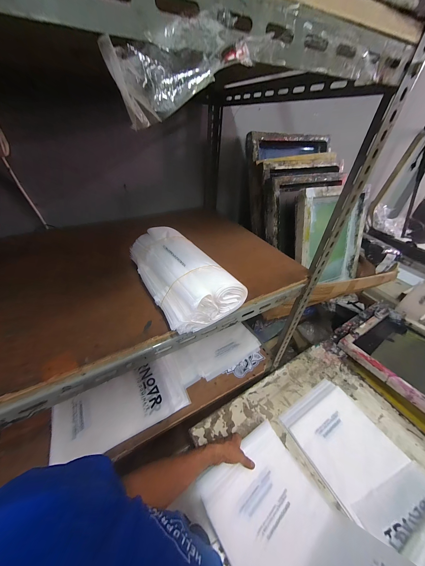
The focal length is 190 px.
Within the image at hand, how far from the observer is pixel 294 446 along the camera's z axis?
575mm

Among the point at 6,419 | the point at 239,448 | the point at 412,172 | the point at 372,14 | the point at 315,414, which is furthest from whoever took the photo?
the point at 412,172

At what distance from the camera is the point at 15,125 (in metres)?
0.515

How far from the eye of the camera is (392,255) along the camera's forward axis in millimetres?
1111

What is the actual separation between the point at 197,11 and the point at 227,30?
27 millimetres

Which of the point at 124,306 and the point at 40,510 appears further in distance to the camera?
the point at 124,306

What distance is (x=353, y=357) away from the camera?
79.2 centimetres

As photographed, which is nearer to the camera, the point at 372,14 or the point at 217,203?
the point at 372,14

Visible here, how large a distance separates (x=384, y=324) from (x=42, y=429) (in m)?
1.442

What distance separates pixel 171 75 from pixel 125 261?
0.513 m

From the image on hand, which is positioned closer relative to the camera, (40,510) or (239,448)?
(40,510)

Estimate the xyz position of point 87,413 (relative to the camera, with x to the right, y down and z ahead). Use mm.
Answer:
(-376, 391, 580)

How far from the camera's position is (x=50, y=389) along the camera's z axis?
29.1cm

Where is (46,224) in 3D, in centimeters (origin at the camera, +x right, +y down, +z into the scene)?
(-57.8, -20.4, 67.4)

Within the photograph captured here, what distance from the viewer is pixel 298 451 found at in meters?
0.566

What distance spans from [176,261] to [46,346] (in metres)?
0.278

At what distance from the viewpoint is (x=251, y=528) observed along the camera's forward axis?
451 millimetres

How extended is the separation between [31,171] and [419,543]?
52.93 inches

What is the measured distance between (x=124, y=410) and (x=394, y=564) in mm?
664

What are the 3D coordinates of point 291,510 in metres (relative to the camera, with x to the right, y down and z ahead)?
(0.192, 0.557, 0.473)

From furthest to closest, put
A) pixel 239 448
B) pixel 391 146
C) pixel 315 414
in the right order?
pixel 391 146
pixel 315 414
pixel 239 448

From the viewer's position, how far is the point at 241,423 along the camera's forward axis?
24.26 inches

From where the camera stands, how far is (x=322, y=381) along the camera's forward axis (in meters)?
0.721
